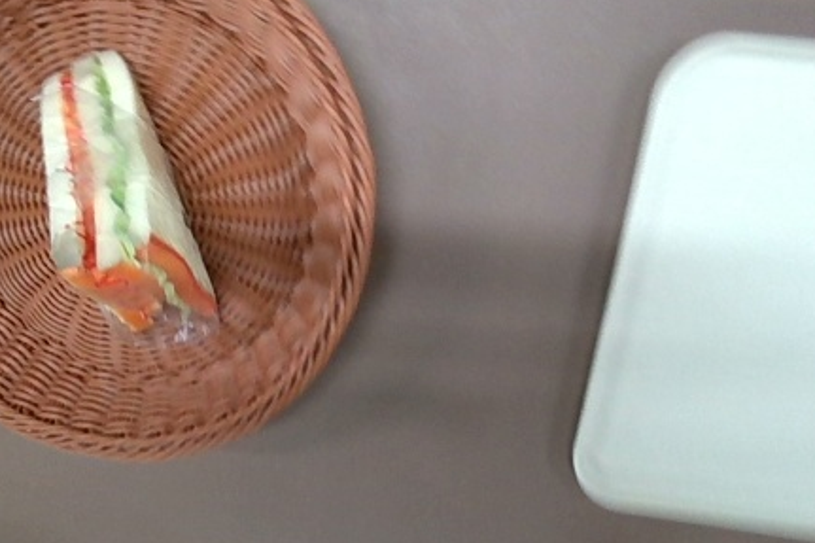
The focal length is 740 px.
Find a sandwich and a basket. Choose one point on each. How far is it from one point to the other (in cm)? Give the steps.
Sandwich: at (120, 195), depth ≈ 33.1 cm
Basket: at (314, 140), depth ≈ 38.8 cm
Offset in the image plane ≈ 9.6 cm
Depth offset = 38.8 − 33.1 = 5.7 cm
Straight-line distance = √(offset in the image plane² + depth offset²) = √(9.6² + 5.7²) = 11.2 cm
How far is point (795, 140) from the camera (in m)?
0.379
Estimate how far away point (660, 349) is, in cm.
42.5
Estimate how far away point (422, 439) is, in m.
0.464
